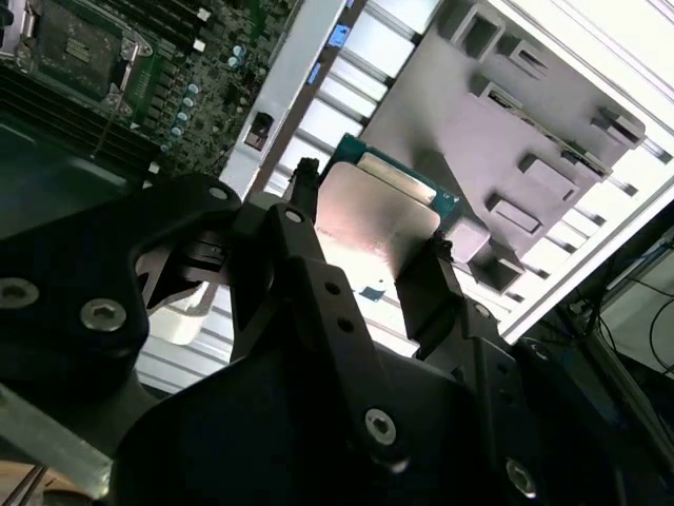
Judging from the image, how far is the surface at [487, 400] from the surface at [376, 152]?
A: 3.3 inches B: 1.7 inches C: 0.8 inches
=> A
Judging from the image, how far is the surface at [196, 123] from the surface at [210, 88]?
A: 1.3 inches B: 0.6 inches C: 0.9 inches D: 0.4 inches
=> A
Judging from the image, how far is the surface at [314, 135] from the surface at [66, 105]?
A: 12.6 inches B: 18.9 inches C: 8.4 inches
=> C
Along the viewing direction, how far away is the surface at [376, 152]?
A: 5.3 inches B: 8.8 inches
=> A
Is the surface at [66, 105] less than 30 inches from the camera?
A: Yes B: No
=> A
